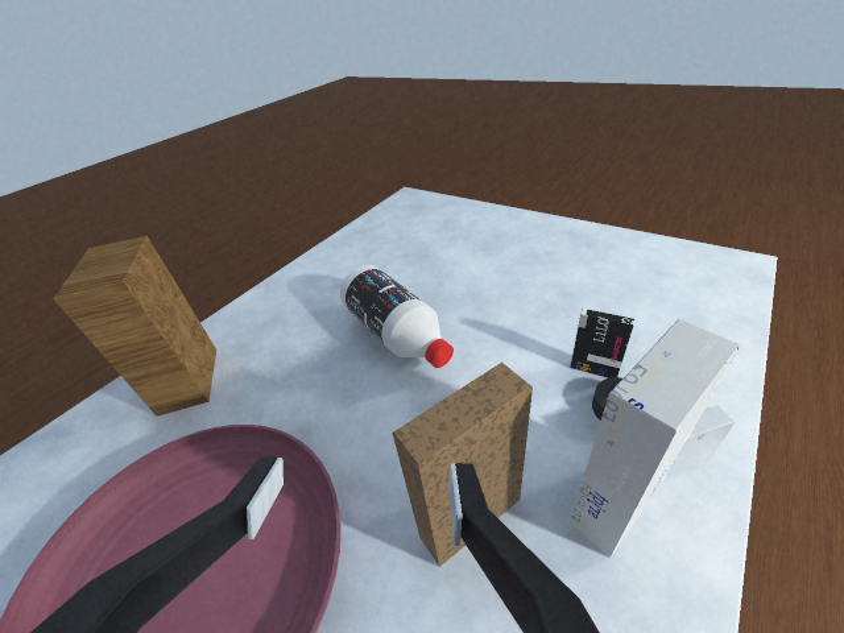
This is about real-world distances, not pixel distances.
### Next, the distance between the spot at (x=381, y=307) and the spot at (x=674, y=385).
12.4 inches.

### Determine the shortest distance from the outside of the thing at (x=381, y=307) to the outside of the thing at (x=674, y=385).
7.3 inches.

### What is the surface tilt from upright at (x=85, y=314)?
0 deg.

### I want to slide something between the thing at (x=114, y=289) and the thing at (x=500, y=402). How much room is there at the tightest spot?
11.6 inches.

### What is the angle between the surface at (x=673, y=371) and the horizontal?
0 deg.

